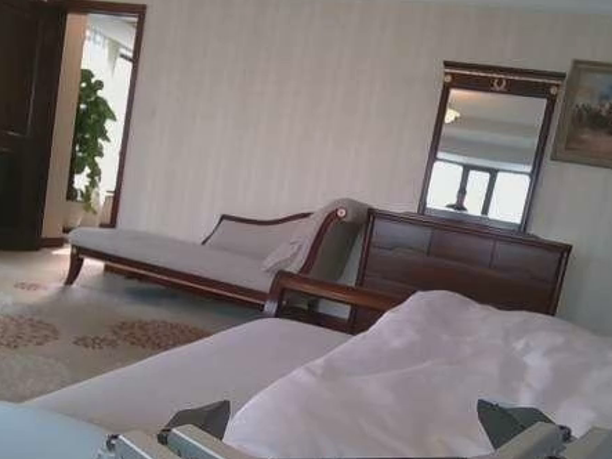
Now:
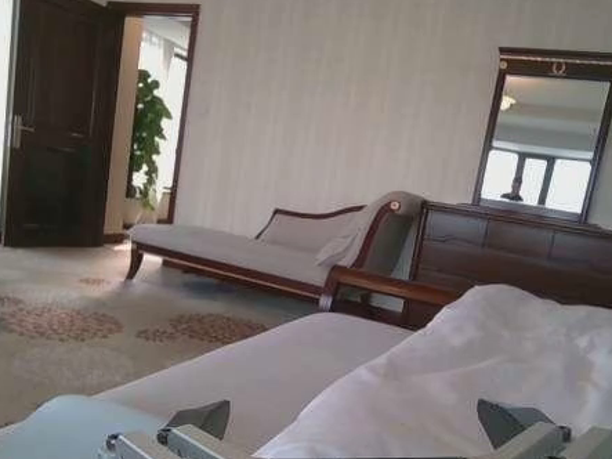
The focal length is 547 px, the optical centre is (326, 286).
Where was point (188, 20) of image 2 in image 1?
[134, 20]
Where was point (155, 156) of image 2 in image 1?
[98, 159]
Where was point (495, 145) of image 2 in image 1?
[439, 157]
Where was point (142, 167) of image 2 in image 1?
[85, 170]
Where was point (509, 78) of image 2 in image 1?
[452, 91]
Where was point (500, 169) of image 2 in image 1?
[445, 180]
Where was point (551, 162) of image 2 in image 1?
[494, 174]
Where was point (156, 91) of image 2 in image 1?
[100, 92]
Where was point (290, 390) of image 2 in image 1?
[231, 395]
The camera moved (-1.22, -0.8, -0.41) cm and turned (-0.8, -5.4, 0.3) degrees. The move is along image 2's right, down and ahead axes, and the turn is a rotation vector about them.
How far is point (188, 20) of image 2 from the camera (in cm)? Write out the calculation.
In image 1: (134, 20)
Lens distortion: small
With the camera's turn undone = (134, 20) rotated by (0.8, 5.4, -0.3) degrees = (188, 19)
Disparity in y = 19 − 20 = -1 px, too small to triangulate
Estimated depth ≈ 419.9 cm
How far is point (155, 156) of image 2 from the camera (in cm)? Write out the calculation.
In image 1: (98, 159)
Lens distortion: small
With the camera's turn undone = (98, 159) rotated by (0.8, 5.4, -0.3) degrees = (155, 156)
Disparity in x = 155 − 155 = 0 px, too small to triangulate
Estimated depth ≈ 488.3 cm
